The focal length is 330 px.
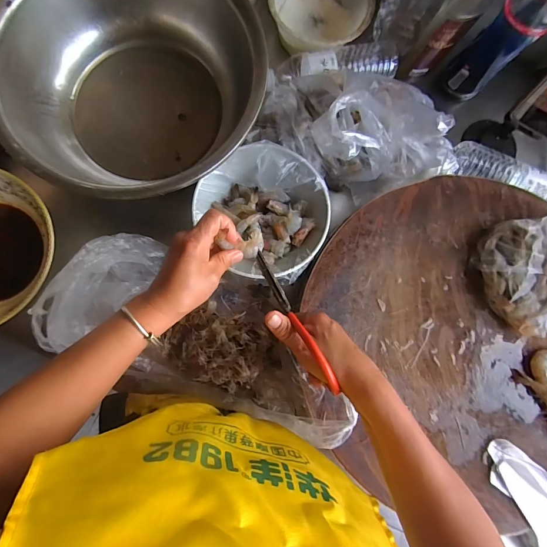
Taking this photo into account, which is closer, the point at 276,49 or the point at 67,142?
the point at 67,142

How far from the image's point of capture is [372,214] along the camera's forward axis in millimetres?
472

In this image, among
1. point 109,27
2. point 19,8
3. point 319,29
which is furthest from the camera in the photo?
point 319,29

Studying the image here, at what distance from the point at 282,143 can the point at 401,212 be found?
20.3 centimetres

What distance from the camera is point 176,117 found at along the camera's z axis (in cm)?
53.2

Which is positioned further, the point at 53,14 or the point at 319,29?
the point at 319,29

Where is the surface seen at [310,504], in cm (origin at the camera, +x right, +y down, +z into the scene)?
(2.4, 16.0, 24.0)

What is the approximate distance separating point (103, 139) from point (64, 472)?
48.2cm

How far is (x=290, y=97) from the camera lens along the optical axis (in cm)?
48.4

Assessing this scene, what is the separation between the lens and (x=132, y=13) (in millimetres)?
499

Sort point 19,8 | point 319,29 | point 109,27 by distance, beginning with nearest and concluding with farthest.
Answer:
point 19,8 < point 109,27 < point 319,29

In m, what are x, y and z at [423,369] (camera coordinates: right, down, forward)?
(0.199, 0.127, 0.469)

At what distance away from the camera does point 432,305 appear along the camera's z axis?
478 mm

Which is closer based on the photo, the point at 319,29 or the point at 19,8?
the point at 19,8

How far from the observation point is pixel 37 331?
0.400 m

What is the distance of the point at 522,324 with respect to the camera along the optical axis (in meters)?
0.461

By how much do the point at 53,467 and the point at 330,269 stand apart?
0.357m

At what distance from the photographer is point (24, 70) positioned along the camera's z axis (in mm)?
440

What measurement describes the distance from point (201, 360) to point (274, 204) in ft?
0.794

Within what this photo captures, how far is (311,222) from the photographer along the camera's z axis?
0.476 metres

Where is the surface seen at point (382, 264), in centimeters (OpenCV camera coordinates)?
(14.8, -1.3, 46.8)

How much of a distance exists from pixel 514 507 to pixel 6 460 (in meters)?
0.576

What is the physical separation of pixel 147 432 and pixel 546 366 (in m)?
0.511
